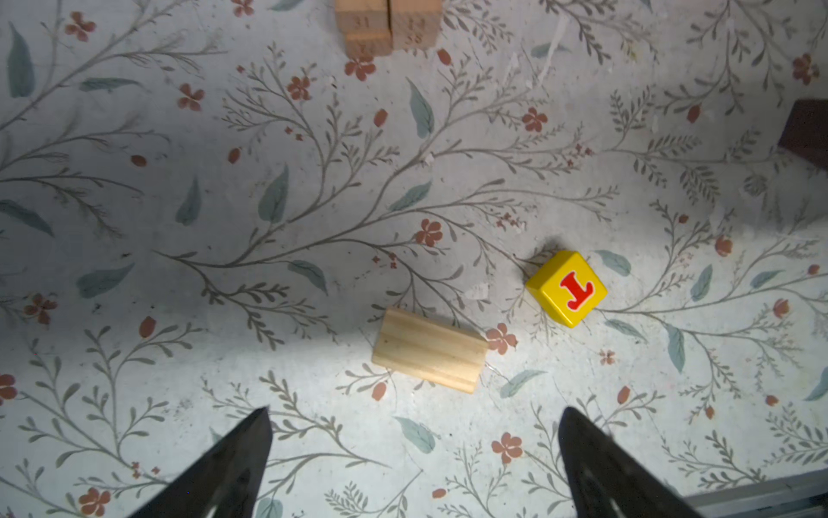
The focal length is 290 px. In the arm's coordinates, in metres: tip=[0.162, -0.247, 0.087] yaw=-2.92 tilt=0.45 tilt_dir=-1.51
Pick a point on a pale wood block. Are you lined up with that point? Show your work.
Pale wood block: at (438, 353)
Going straight down, the gripper lands at: (401, 356)
Error right in the image ~ 0.020 m
Error up in the image ~ 0.002 m
Image right, in the arm's axes = (cos(yaw), sin(yaw)) = (cos(-2.92), sin(-2.92)) = (-0.976, -0.220)
Image up, in the arm's axes = (-sin(yaw), cos(yaw)) = (0.220, -0.976)
Move = error right * image right + error up * image up = 0.020 * (-0.976, -0.220) + 0.002 * (0.220, -0.976) = (-0.019, -0.006) m
Goal = tip + move = (0.162, -0.247) + (-0.019, -0.006) = (0.143, -0.253) m
Length of the move = sqrt((-0.019)**2 + (-0.006)**2) = 0.01992 m
Lined up (within 0.02 m)? 0.01992 < 0.02, so yes
